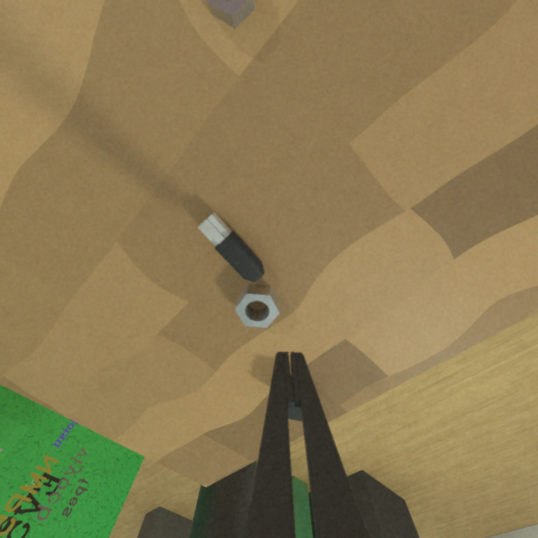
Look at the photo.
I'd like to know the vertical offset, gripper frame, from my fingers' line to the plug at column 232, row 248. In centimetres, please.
The vertical component of the plug at column 232, row 248's offset from the gripper axis, in the wrist image, is 3.9 cm up.
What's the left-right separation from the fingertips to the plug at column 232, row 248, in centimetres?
The lateral move that lines the hand up with the plug at column 232, row 248 is 3.1 cm to the left.
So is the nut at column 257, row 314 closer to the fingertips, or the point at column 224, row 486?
Of the nut at column 257, row 314 and the point at column 224, row 486, the fingers are closer to the nut at column 257, row 314.
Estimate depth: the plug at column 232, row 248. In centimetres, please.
Along the camera's viewing axis, the plug at column 232, row 248 is 13.4 cm out.
